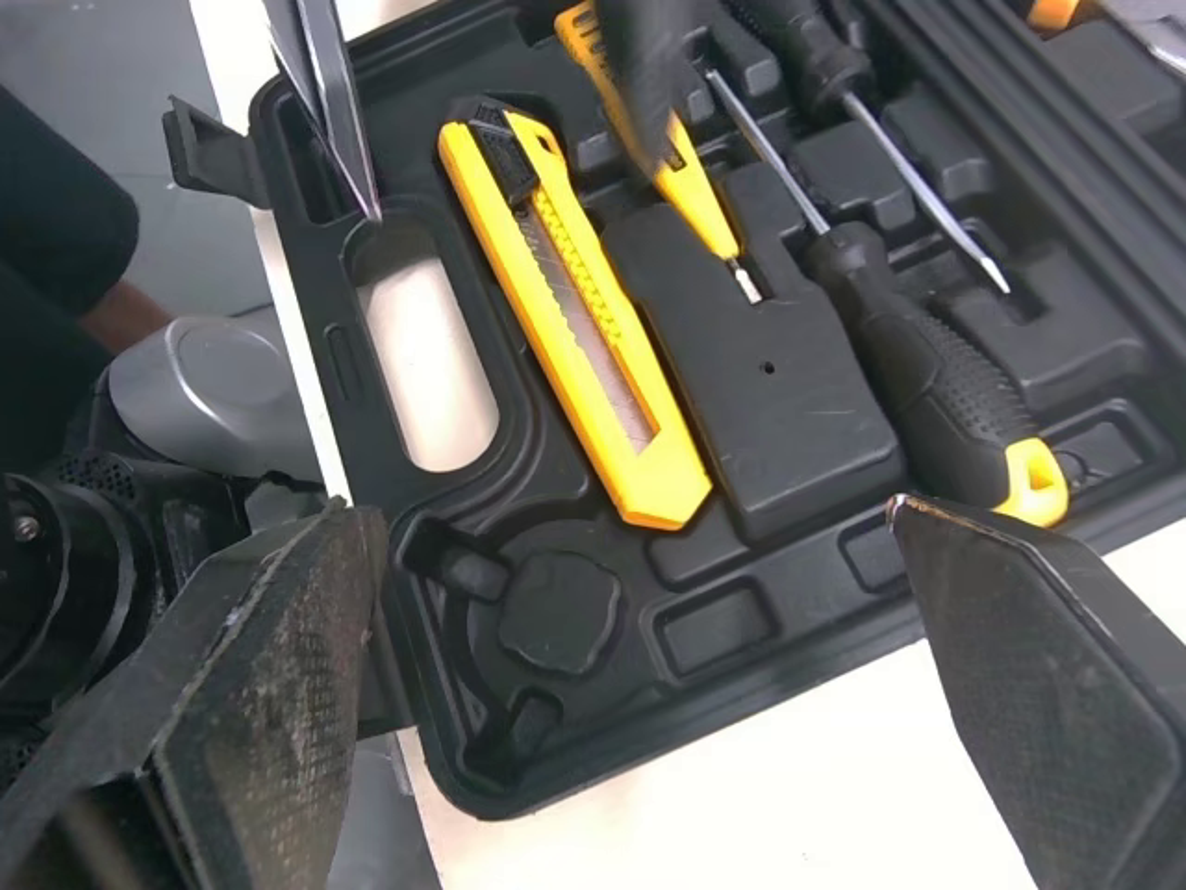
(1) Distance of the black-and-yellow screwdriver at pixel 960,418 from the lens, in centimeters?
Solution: I'd say 15.3 centimeters.
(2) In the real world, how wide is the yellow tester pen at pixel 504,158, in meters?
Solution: Roughly 0.027 meters.
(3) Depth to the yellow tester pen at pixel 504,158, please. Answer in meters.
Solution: The camera is 0.204 meters from the yellow tester pen at pixel 504,158.
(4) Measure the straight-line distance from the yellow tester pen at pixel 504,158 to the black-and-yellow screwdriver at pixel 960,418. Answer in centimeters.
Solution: They're about 13.7 centimeters apart.
